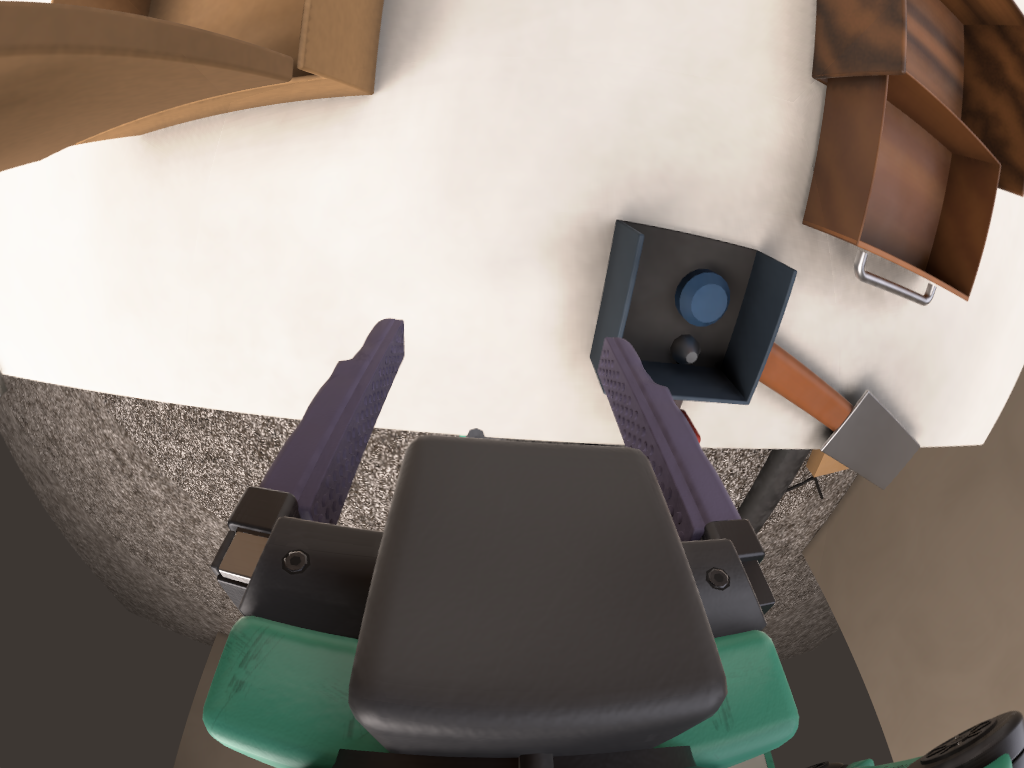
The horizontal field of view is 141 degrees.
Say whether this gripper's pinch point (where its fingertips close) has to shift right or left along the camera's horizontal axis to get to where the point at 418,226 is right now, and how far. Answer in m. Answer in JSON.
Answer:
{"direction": "left", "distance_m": 0.049}

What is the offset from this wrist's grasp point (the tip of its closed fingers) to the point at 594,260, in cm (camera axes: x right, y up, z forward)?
(5.1, 5.6, 6.4)

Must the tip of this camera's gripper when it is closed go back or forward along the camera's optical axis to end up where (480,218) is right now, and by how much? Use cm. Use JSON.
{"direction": "forward", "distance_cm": 5.1}

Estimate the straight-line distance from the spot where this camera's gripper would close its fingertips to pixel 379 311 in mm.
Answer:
114

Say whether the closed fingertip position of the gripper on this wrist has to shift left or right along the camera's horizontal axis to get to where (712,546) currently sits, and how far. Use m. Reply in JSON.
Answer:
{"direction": "right", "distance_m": 0.039}

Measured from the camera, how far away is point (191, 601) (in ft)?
6.383

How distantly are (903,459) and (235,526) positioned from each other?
55.3 centimetres

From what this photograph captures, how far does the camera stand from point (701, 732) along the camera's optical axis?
0.035 meters

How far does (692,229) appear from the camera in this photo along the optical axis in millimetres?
221

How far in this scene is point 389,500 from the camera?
133.7 centimetres

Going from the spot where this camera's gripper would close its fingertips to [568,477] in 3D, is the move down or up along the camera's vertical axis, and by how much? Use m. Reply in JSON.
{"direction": "down", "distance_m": 0.026}

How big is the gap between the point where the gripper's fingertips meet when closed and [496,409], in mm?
122

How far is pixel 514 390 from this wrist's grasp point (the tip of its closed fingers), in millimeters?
112

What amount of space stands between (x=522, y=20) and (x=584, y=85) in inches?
1.96

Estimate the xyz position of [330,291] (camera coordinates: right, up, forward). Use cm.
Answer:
(-11.3, 5.7, 23.7)

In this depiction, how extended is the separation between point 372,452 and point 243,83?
1224 millimetres

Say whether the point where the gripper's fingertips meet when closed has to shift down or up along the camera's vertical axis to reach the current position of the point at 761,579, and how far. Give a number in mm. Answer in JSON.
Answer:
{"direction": "down", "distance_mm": 56}

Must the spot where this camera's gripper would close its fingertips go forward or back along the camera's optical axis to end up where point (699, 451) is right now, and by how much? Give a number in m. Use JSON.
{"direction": "back", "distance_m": 0.063}

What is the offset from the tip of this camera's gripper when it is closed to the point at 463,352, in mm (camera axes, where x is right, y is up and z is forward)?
(-27, 4, 94)

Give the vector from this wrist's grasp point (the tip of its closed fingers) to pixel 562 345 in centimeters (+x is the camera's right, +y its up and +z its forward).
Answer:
(3.5, 0.9, 9.3)
